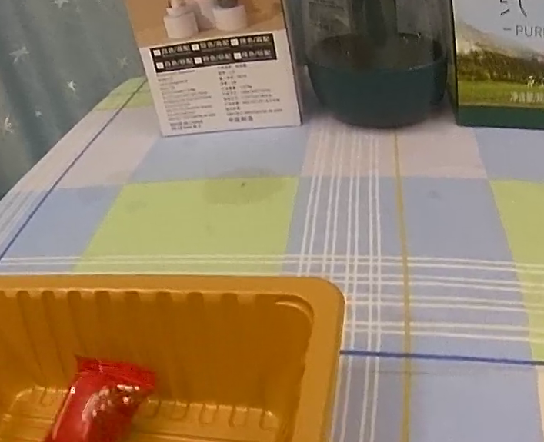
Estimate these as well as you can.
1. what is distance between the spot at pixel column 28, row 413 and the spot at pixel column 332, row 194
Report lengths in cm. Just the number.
26.1
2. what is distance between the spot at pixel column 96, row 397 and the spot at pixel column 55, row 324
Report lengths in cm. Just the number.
5.3
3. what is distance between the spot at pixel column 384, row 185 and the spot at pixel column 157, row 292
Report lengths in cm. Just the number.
22.3
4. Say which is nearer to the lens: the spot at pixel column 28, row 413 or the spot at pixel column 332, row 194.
spot at pixel column 28, row 413
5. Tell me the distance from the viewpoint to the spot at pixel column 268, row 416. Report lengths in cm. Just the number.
27.6
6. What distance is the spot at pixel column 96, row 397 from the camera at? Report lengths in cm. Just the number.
25.5
